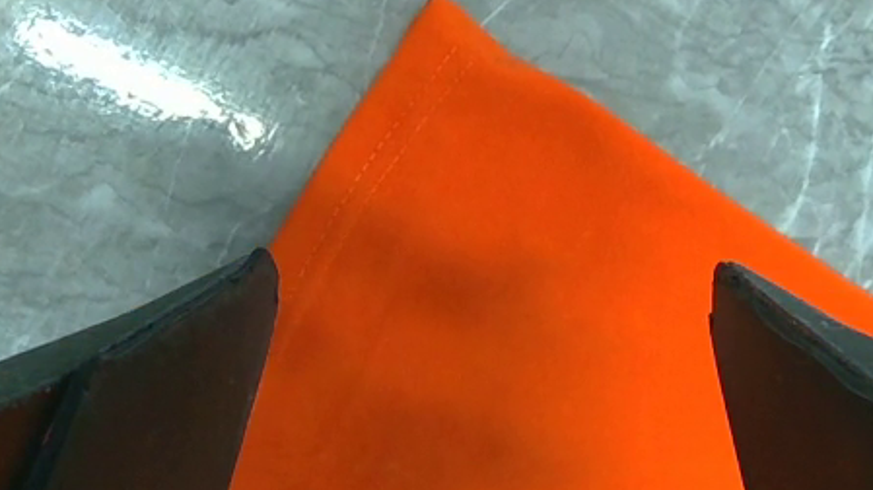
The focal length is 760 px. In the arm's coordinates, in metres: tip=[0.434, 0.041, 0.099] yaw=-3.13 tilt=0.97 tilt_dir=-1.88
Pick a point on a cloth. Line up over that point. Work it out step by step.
Cloth: at (490, 452)
Where the gripper would land: (382, 247)
Offset right in the image ≈ 0.037 m
Offset up in the image ≈ -0.065 m
Image right, in the arm's axes = (cos(yaw), sin(yaw)) = (cos(-3.13), sin(-3.13)) = (-1.000, -0.012)
Image up, in the arm's axes = (-sin(yaw), cos(yaw)) = (0.012, -1.000)
Move = offset right × image right + offset up × image up = 0.037 × (-1.000, -0.012) + (-0.065) × (0.012, -1.000) = (-0.038, 0.065) m
New position = tip + move = (0.434, 0.041) + (-0.038, 0.065) = (0.396, 0.106) m
Length of the move = √((-0.038)² + 0.065²) = 0.075 m
Lined up to begin with (within 0.02 m)? 0.075 ≥ 0.02, so no
